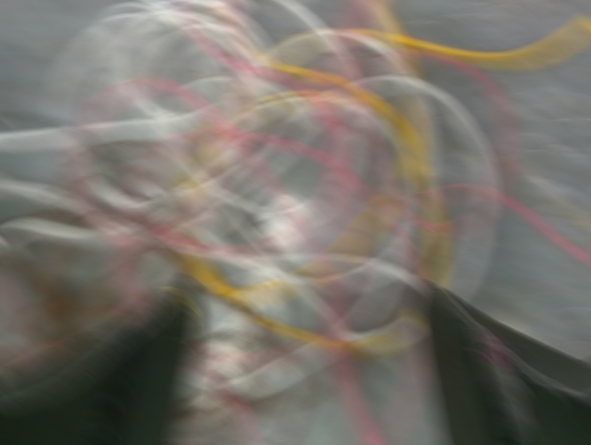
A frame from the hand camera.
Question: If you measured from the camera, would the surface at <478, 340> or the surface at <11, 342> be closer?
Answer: The surface at <478, 340>

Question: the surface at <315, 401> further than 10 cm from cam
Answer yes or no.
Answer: Yes

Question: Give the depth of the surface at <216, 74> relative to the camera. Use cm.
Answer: 21.9 cm

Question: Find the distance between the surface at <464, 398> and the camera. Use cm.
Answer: 10.5 cm

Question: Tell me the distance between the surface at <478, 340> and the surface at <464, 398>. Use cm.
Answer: 1.6 cm

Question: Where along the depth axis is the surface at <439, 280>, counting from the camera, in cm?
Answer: 18.9 cm

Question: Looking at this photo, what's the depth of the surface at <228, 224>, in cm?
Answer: 21.3 cm

